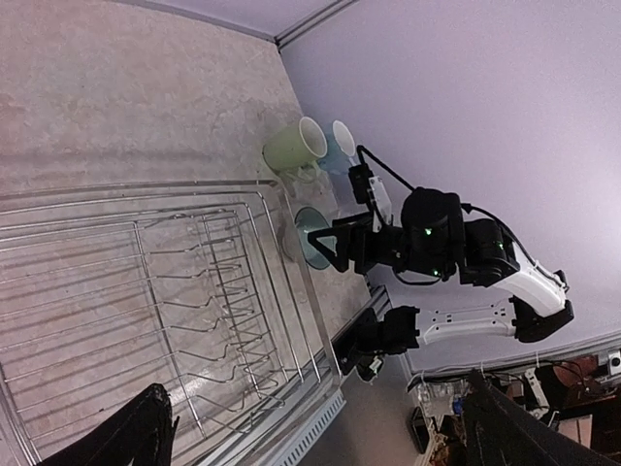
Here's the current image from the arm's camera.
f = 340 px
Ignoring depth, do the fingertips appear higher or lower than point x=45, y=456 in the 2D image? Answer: higher
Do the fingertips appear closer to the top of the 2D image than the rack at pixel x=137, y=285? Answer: no
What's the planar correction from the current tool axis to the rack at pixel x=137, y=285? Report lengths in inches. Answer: left by 8.3 inches; down by 5.3 inches
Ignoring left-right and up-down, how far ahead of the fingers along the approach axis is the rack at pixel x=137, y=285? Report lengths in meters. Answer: 0.248 meters
